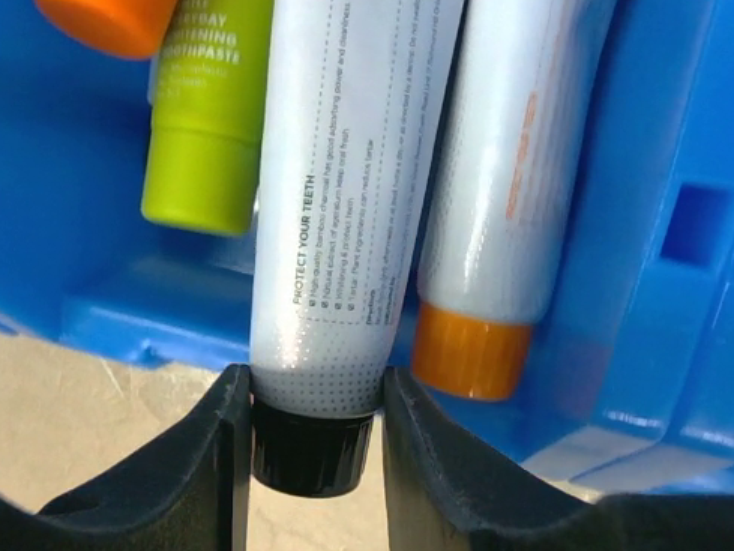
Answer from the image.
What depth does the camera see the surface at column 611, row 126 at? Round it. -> 14 centimeters.
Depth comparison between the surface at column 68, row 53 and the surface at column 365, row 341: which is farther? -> The surface at column 68, row 53.
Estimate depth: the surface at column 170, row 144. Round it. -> 16 centimeters.
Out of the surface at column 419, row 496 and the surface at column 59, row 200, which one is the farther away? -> The surface at column 59, row 200.
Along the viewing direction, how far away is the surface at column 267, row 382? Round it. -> 13 centimeters.
